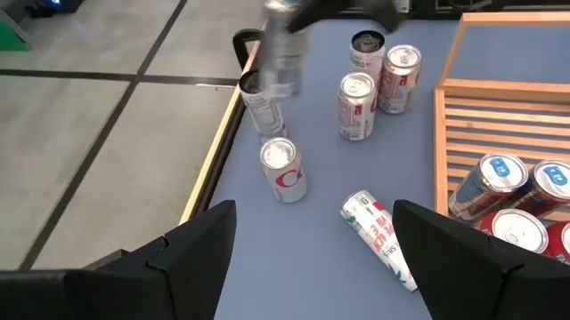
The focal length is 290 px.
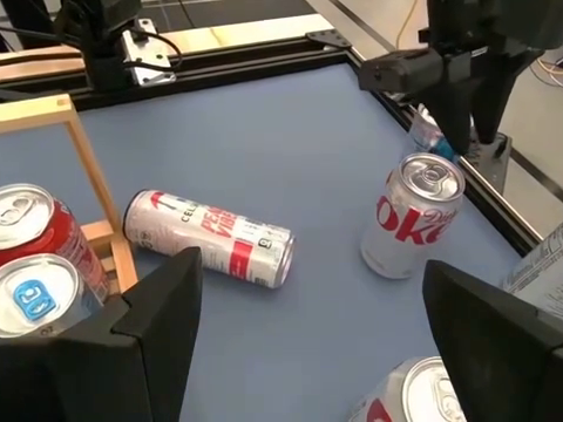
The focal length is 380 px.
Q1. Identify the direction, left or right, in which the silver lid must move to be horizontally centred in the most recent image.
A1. Right

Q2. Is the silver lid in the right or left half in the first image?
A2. Right

